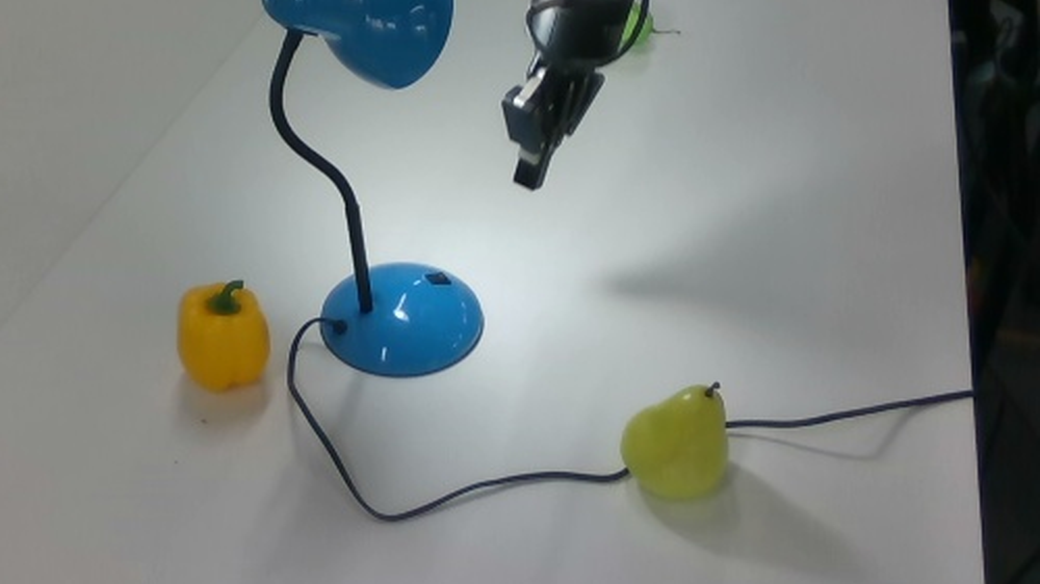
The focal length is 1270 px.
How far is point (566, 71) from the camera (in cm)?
97.3
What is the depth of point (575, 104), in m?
1.002
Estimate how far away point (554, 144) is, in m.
1.019
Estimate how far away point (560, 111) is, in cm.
98.4
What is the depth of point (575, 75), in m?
0.990
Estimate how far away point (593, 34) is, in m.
0.940
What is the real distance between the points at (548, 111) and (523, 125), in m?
0.029
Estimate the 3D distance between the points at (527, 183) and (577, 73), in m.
0.099
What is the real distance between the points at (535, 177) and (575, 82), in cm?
9.4
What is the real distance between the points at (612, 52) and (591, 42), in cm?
2.6
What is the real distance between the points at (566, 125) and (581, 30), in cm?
10.6
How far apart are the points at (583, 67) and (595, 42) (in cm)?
5.5
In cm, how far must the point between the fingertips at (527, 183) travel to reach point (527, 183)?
1.4
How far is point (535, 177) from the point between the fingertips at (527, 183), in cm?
1.6
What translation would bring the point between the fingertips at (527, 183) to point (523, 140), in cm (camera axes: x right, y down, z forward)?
-0.9, -3.3, -4.6
